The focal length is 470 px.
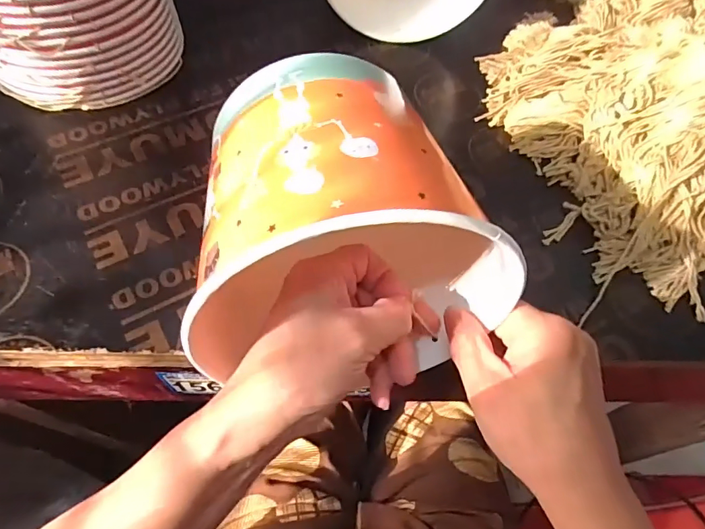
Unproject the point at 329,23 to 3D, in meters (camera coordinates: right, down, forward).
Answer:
(-0.023, -0.243, 0.477)

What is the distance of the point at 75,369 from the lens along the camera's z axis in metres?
0.318

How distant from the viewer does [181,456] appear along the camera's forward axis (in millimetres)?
222

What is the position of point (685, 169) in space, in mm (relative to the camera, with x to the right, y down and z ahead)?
(243, -69, 342)

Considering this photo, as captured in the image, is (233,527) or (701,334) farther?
(233,527)

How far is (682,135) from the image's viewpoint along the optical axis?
35.8cm

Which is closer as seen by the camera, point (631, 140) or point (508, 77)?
point (631, 140)

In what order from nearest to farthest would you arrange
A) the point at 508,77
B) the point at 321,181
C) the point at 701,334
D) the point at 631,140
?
1. the point at 321,181
2. the point at 701,334
3. the point at 631,140
4. the point at 508,77

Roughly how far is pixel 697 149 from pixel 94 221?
1.481 feet

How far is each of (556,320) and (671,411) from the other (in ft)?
1.810

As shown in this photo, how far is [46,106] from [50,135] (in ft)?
0.116

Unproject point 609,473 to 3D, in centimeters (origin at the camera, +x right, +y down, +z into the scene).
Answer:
(12.2, 9.9, 22.0)

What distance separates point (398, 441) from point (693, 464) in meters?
1.660

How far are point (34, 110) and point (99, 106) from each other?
0.052m

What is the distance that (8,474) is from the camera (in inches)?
19.63

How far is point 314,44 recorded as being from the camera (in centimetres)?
46.5

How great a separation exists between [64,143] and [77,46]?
0.076 m

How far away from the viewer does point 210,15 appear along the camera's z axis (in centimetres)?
46.7

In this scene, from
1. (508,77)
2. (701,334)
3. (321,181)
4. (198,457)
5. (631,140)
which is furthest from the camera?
(508,77)

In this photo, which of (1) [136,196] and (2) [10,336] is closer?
(2) [10,336]

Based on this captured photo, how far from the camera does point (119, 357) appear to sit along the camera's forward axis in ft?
0.999

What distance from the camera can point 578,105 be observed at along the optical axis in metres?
0.398

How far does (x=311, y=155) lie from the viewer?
0.197m
